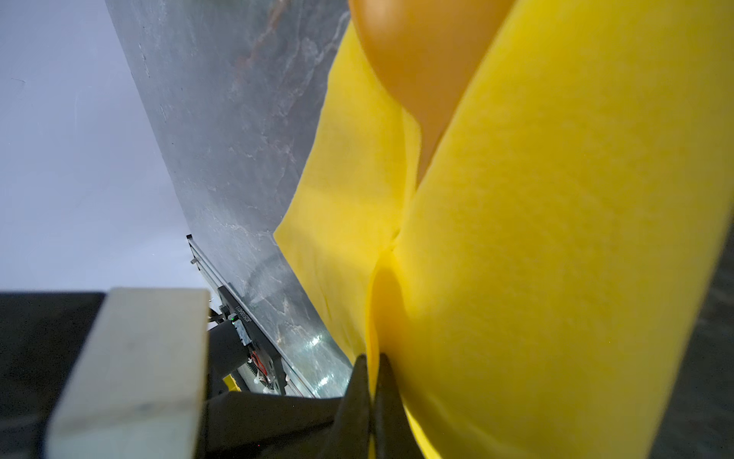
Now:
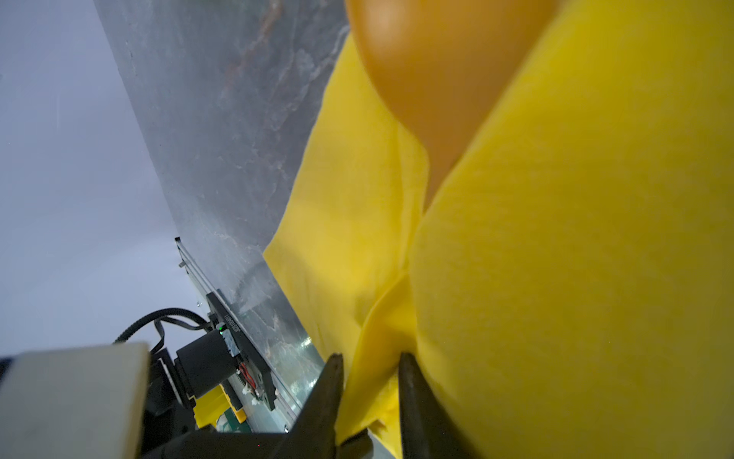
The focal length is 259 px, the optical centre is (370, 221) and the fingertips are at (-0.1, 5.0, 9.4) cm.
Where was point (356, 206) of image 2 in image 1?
[362, 181]
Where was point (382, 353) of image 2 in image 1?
[384, 313]
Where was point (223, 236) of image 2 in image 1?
[234, 227]
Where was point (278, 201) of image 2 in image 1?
[287, 184]
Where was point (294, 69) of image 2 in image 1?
[300, 56]
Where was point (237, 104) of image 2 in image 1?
[247, 94]
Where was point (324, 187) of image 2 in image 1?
[333, 165]
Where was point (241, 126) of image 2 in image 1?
[250, 116]
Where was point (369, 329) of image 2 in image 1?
[371, 293]
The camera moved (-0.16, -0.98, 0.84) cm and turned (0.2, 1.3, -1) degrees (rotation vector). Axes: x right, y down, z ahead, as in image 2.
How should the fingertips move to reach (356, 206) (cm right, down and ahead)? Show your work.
Same point in image 1: (362, 181)
Lens distortion: small
Without the rotation = (362, 181) rotated by (-0.2, -1.3, 1) degrees = (357, 182)
Shift in y = 182 − 206 = -24 px
Pixels from centre = 182 − 221 = -39 px
Depth = (focal length × move down − pixels from centre × move ahead) ÷ shift = (259 × (-0.98) − (-39) × 0.84) ÷ (-24) = (-253.82 − (-32.76)) ÷ (-24) = -221.06 ÷ (-24) = 9.2 cm
Right of the camera = (x − centre x) × depth ÷ focal length = (356 − 370) × 9.2 ÷ 259 = -0.5 cm
Down from the camera = (y − centre y) × depth ÷ focal length = (206 − 221) × 9.2 ÷ 259 = -0.5 cm
From the fingertips = (right, down, depth) − fingertips = (-0.5, -0.5, 9.2) − (-0.1, 5.0, 9.4) = (-0.4, -5.5, -0.2) cm
Between the fingers? no
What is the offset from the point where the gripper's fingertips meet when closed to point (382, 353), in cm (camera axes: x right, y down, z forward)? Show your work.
Same point in image 1: (384, 313)
Lens distortion: small
Without the rotation = (384, 313) rotated by (-0.2, -1.3, 1) degrees = (377, 314)
Shift in y = 314 − 353 = -39 px
Pixels from centre = 314 − 221 = 93 px
Depth = (focal length × move down − pixels from centre × move ahead) ÷ shift = (259 × (-0.98) − 93 × 0.84) ÷ (-39) = (-253.82 − 78.12) ÷ (-39) = -331.94 ÷ (-39) = 8.5 cm
Right of the camera ≈ 0.4 cm
Down from the camera ≈ 4.1 cm
From the fingertips = (right, down, depth) − fingertips = (0.4, 4.1, 8.5) − (-0.1, 5.0, 9.4) = (0.5, -0.9, -0.9) cm
Between the fingers? maybe
